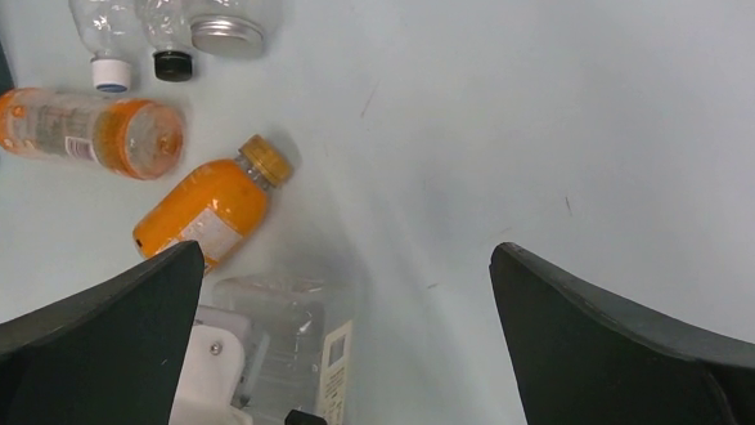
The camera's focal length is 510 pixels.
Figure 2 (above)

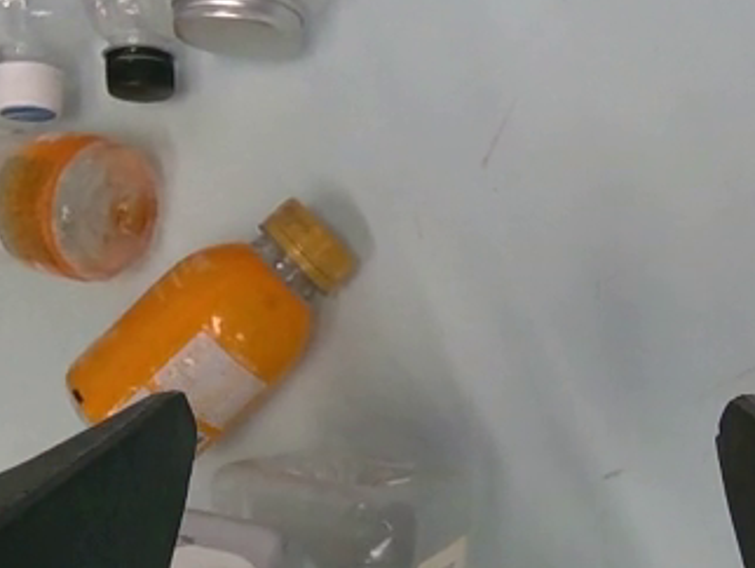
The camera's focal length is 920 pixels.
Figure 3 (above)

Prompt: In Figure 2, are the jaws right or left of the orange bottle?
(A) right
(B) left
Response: (A) right

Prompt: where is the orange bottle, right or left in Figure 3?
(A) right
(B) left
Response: (B) left

